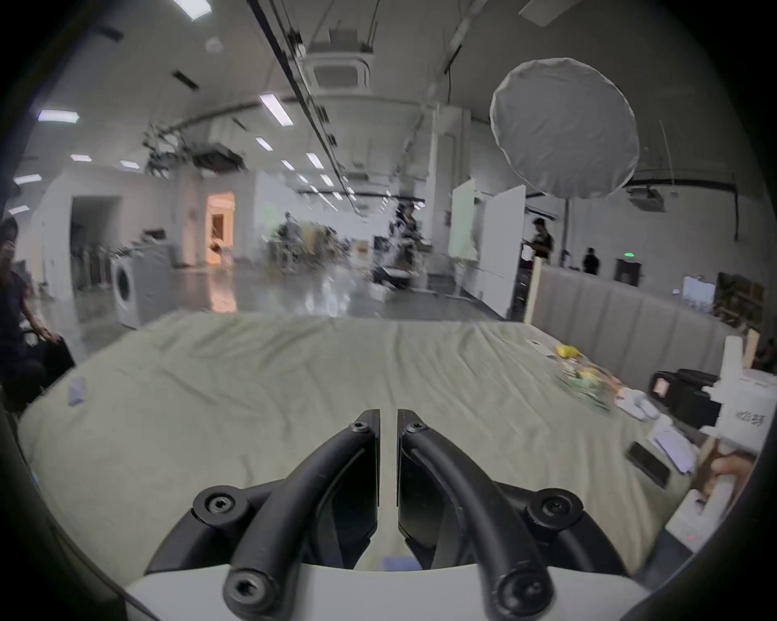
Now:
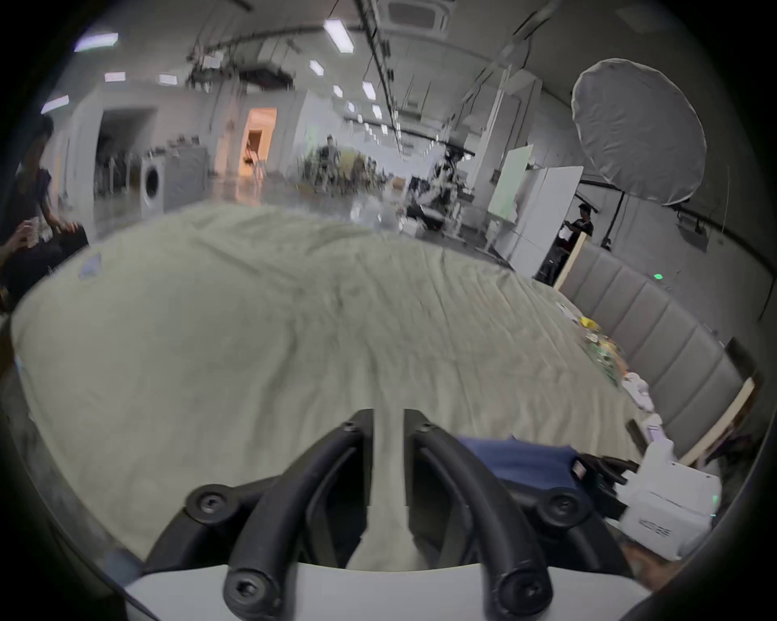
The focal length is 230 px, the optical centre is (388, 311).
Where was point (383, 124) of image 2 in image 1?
[334, 191]
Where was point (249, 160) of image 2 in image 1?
[216, 247]
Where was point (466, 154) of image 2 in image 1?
[418, 202]
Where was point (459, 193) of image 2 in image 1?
[418, 245]
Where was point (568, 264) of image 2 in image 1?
[532, 293]
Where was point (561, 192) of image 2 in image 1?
[512, 217]
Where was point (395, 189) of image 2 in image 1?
[360, 252]
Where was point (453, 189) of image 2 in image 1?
[411, 243]
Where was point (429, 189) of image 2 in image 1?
[389, 249]
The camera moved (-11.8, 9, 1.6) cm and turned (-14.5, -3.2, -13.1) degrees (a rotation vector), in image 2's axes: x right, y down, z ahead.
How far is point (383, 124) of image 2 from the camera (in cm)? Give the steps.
In image 1: (334, 191)
Lens distortion: too large to triangulate
Estimated depth ≈ 554.5 cm
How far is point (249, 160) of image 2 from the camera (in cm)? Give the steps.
In image 1: (216, 247)
Lens distortion: too large to triangulate
Estimated depth ≈ 513.2 cm
